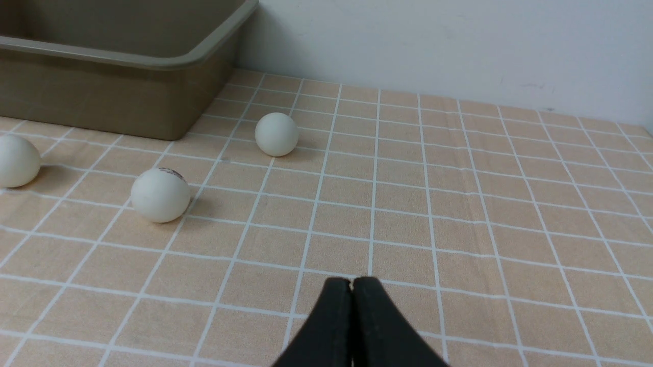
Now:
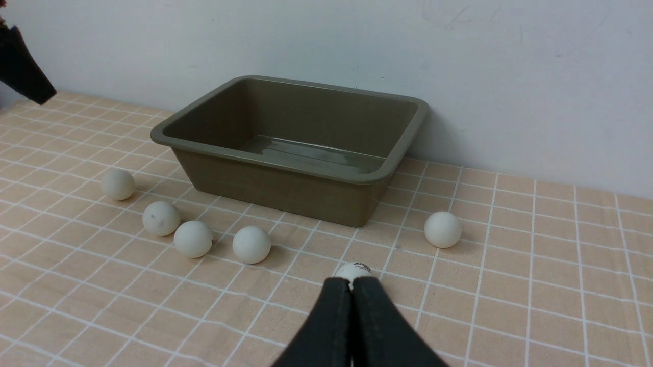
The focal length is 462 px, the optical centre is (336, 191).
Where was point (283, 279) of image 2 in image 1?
[60, 203]
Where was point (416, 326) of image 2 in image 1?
[242, 240]
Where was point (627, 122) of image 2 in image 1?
[466, 17]
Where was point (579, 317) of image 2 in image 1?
[425, 213]
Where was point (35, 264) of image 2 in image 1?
out of view
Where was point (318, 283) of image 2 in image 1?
[112, 205]
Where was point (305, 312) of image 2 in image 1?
[88, 239]
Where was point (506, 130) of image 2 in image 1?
[346, 31]
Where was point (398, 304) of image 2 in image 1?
[219, 219]
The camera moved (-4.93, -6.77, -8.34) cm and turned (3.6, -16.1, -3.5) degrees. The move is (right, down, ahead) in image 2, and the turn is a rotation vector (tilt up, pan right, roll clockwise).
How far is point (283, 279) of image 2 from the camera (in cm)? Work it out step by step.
Same point in image 1: (60, 203)
Lens distortion: small
Without the rotation = (60, 203) rotated by (-3.6, 16.1, 3.5) degrees = (213, 218)
Parallax in x = 213 - 283 = -70 px
Pixels from centre = 213 - 336 = -123 px
Depth = (focal length * move right - pixels from centre * move ahead) / parallax = (462 * (-4.93) - (-123) * (-8.34)) / (-70) = (-2277.66 - 1025.82) / (-70) = -3303.48 / (-70) = 47.2 cm
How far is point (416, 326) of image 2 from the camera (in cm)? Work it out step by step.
Same point in image 1: (242, 240)
Lens distortion: small
Without the rotation = (242, 240) rotated by (-3.6, 16.1, 3.5) degrees = (369, 267)
Parallax in y = 267 - 326 = -59 px
Pixels from centre = 267 - 191 = 76 px
Depth = (focal length * move down - pixels from centre * move ahead) / parallax = (462 * (-6.77) - 76 * (-8.34)) / (-59) = (-3127.74 - (-633.84)) / (-59) = -2493.9 / (-59) = 42.3 cm
